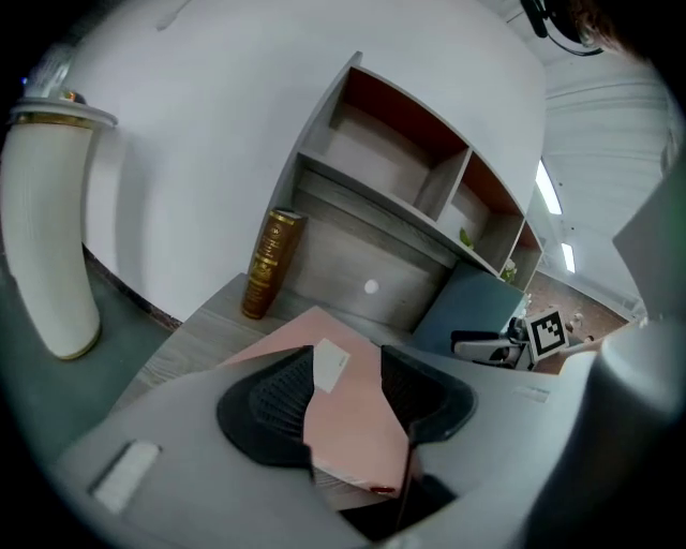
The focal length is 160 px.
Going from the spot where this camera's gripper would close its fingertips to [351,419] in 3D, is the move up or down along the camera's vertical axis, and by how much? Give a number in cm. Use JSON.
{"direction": "down", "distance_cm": 12.7}

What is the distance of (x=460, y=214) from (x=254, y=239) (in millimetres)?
634

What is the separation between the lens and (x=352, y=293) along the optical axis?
49.5cm

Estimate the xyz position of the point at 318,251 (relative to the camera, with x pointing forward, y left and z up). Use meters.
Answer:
(0.435, 0.073, 0.051)

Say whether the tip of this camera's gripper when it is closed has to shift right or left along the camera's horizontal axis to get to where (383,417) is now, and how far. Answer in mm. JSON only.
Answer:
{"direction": "right", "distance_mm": 42}

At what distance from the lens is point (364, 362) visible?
0.844 ft

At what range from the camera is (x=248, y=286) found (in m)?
0.280

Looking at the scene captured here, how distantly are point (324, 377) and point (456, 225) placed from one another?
1.804 feet

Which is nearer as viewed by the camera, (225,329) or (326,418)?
(326,418)

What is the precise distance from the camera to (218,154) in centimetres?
31.9

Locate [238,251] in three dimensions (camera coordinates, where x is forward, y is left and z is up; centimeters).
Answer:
(41.9, 31.1, 5.4)

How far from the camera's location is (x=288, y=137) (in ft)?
1.100

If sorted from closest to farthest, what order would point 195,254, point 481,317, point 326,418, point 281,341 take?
point 326,418 < point 281,341 < point 481,317 < point 195,254

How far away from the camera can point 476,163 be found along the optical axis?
0.288 meters

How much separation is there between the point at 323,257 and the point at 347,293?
0.445ft

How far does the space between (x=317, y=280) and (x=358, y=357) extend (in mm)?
259

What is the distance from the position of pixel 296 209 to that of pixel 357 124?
0.272m

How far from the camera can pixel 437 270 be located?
507 millimetres

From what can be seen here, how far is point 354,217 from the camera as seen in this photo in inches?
16.26

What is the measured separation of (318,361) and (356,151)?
18.18 inches

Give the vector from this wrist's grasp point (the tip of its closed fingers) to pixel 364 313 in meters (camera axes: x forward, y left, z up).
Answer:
(0.418, -0.057, -0.093)

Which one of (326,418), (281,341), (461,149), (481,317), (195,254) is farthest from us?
(195,254)

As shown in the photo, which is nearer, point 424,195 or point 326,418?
point 326,418

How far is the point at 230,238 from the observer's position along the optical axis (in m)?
0.404

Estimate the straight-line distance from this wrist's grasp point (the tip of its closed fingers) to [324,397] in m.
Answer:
0.125

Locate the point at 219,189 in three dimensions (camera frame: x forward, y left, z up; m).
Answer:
(0.354, 0.351, 0.225)

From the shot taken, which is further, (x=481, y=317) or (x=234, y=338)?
(x=481, y=317)
